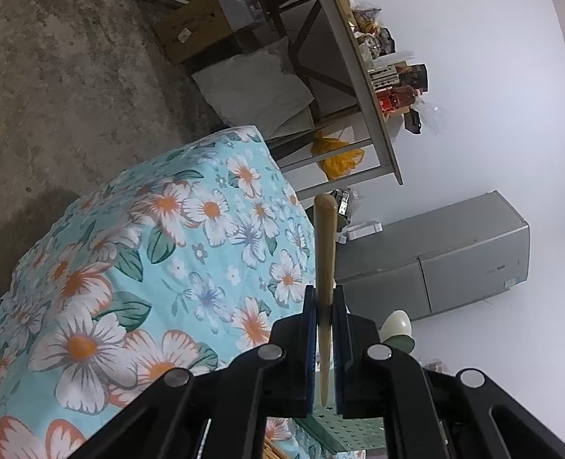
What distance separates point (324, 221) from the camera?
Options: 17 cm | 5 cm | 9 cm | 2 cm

9 cm

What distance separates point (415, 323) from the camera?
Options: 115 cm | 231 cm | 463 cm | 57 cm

231 cm

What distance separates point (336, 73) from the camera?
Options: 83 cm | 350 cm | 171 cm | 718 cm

171 cm

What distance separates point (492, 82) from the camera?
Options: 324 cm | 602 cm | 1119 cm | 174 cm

174 cm

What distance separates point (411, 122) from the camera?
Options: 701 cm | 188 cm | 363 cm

188 cm

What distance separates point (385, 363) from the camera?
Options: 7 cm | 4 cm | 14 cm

7 cm

